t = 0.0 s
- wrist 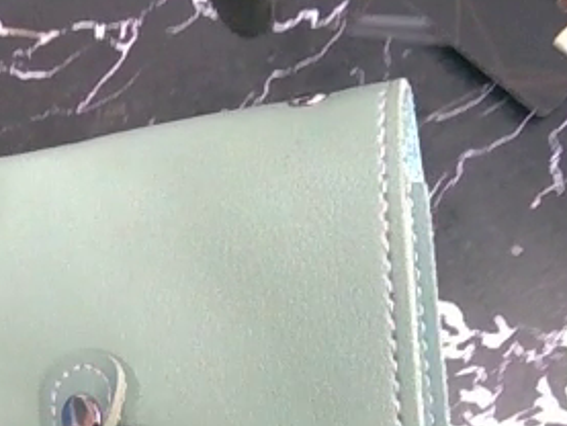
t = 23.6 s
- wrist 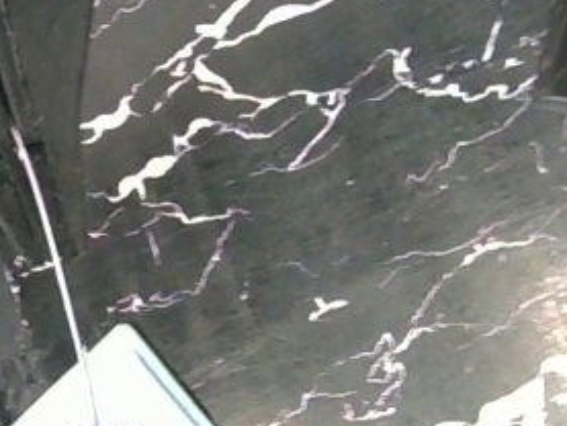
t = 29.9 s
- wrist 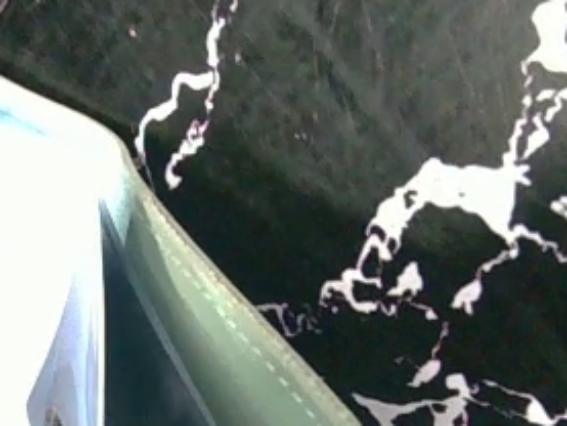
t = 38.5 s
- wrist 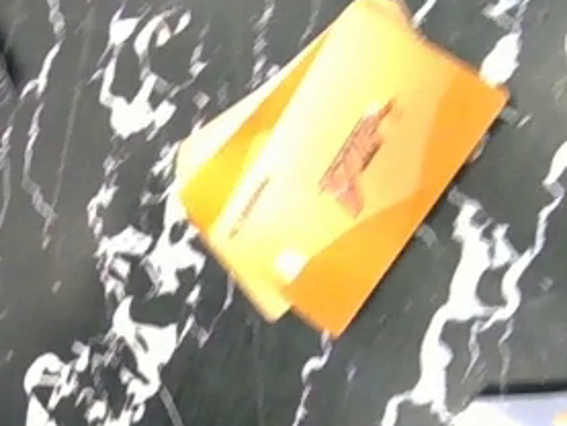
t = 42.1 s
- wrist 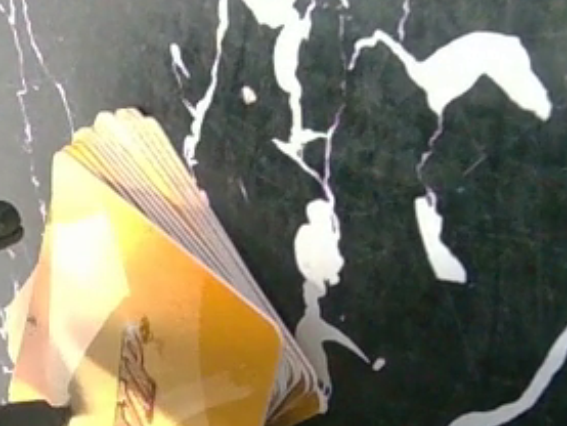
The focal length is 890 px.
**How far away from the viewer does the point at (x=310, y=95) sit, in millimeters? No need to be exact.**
118mm

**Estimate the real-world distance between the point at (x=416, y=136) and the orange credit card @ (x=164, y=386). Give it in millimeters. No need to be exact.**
59mm

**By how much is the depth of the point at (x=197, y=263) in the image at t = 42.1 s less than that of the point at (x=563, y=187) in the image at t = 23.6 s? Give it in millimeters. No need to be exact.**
250mm

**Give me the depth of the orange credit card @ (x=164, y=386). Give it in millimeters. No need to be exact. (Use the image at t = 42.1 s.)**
141mm

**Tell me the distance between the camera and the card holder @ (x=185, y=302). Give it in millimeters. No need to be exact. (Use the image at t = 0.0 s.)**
146mm

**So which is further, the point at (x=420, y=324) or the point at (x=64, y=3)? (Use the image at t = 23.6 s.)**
the point at (x=420, y=324)

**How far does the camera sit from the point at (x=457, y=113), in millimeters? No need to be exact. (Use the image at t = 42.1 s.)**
104mm

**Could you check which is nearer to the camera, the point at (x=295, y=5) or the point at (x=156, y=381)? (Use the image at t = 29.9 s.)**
the point at (x=295, y=5)

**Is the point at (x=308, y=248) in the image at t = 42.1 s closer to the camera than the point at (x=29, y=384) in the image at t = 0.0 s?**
yes

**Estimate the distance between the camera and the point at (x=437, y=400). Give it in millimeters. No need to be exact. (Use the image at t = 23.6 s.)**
372mm

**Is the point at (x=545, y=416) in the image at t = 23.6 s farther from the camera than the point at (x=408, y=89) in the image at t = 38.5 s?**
yes

